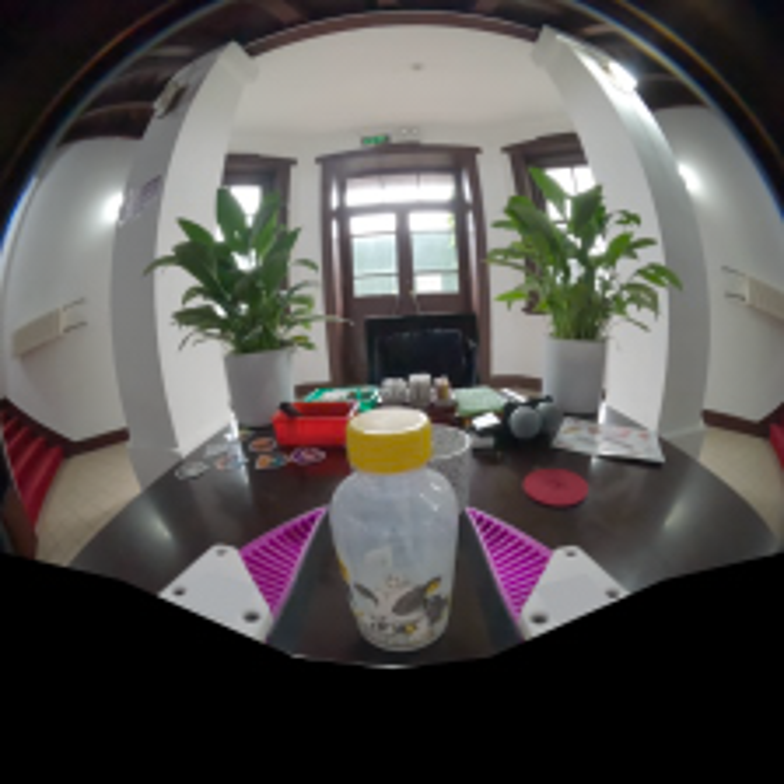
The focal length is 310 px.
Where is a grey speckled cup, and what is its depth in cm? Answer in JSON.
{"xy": [449, 460], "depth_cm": 28.2}
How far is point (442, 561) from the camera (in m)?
0.135
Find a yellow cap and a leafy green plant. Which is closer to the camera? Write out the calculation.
Yellow cap: at (383, 439), depth: about 12.8 cm
Leafy green plant: at (250, 306), depth: about 54.0 cm
Depths: 12.8 < 54.0
Closer to the camera: yellow cap
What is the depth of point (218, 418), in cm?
140.8
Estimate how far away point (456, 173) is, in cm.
301.0
